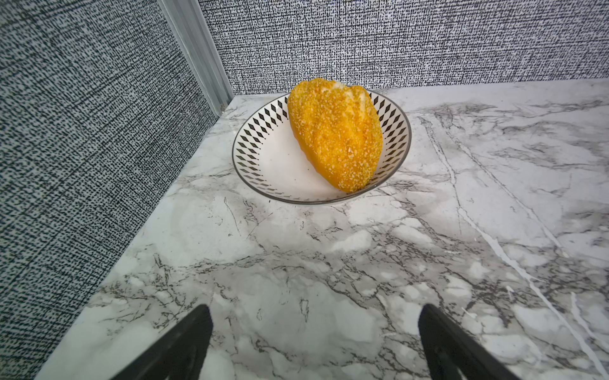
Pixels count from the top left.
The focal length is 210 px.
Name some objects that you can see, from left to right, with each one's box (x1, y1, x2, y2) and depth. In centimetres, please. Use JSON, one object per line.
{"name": "white patterned bowl", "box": [232, 92, 411, 204], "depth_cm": 26.8}
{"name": "yellow bread", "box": [287, 78, 383, 192], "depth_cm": 19.7}

